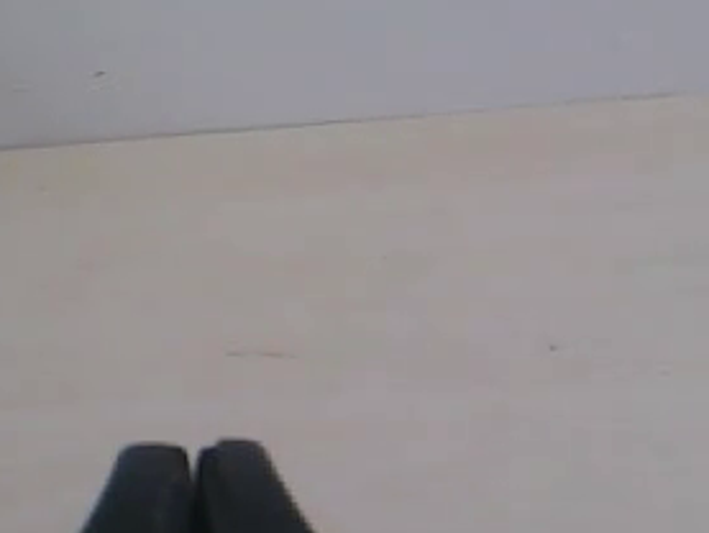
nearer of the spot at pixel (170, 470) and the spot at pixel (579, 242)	The spot at pixel (170, 470).
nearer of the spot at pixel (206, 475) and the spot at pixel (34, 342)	The spot at pixel (206, 475).
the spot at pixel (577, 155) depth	61.0 cm.
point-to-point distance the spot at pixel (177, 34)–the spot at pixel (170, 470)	49.9 cm.
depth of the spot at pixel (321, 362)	53.6 cm.
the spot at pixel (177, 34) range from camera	58.8 cm.
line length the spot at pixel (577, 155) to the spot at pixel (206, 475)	51.9 cm.
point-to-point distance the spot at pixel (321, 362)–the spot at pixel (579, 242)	12.9 cm.
